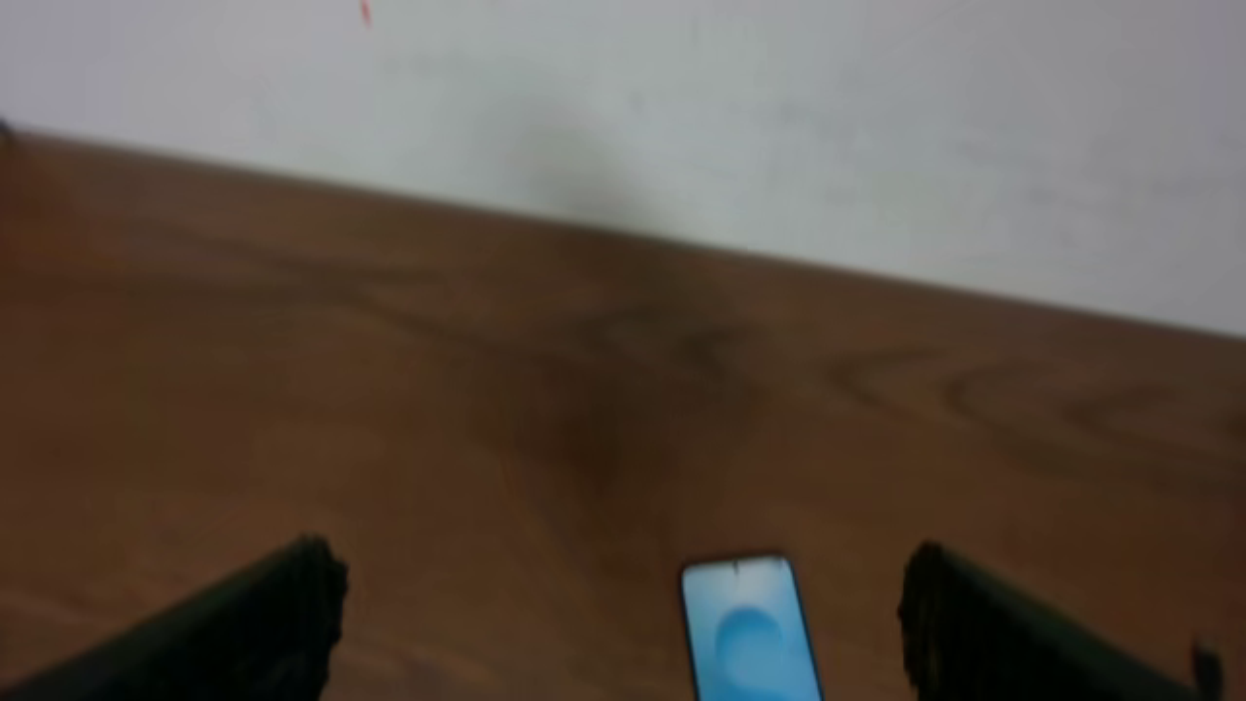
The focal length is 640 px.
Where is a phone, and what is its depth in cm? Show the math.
Location: (750, 649)
Endpoints: (690, 640), (804, 625)
Span in the image = √((804 - 690)² + (640 - 625)²) = 115 px
Real span ≈ 7.3 cm
Depth = focal length · real span / span in the image = 640 · 7.3 / 115 = 40.6 cm
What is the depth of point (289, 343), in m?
0.459
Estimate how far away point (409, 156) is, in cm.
50.3
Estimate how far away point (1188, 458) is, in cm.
48.9
